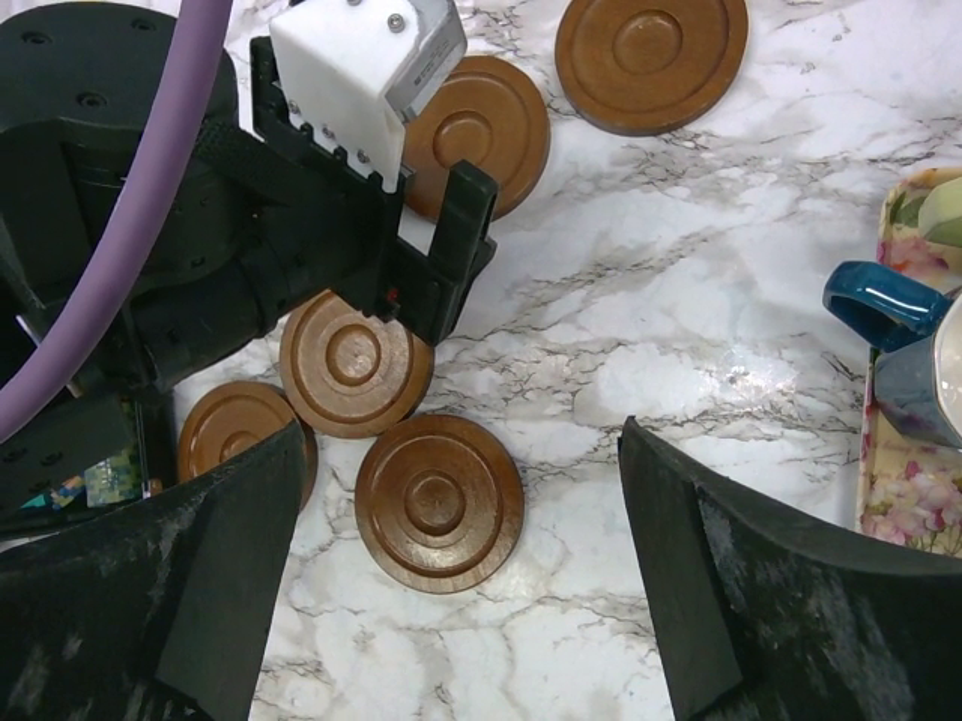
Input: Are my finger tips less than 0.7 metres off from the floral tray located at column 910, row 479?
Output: yes
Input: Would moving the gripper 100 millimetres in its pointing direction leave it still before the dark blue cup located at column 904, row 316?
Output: no
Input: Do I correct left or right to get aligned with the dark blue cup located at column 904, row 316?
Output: right
